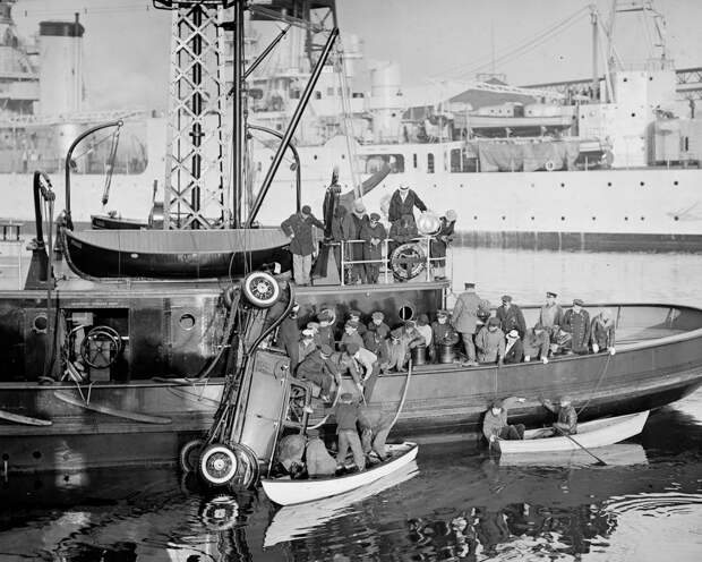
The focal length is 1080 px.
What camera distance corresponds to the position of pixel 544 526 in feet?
47.8

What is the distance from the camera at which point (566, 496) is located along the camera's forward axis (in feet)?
51.9

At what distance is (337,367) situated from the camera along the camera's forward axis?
16.7 m

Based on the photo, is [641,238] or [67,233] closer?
[67,233]

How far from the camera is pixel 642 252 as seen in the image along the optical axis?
59.8 meters

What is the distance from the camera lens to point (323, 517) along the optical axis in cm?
1476

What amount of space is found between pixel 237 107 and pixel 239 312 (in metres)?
4.10

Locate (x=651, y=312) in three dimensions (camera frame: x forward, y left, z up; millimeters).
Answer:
(24453, -6838, -708)

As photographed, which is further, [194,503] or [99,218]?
[99,218]

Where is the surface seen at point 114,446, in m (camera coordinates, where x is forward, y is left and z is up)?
(16.69, 3.66, -2.57)

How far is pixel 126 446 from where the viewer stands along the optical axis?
16719mm

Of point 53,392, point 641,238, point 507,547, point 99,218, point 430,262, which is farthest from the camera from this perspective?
point 641,238

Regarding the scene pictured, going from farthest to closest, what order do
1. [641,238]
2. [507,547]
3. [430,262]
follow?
1. [641,238]
2. [430,262]
3. [507,547]

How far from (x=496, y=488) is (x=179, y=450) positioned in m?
4.93

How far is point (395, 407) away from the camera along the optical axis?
1750 centimetres

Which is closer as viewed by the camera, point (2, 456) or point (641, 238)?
point (2, 456)

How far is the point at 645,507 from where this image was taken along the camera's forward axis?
607 inches

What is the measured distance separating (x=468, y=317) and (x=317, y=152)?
54.9 m

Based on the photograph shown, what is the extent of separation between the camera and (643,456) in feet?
59.6

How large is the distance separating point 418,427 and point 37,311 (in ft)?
21.1

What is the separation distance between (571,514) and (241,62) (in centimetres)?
916

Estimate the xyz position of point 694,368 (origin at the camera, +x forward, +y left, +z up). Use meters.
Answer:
(20.17, -6.45, -1.65)

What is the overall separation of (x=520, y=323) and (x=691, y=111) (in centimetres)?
6278
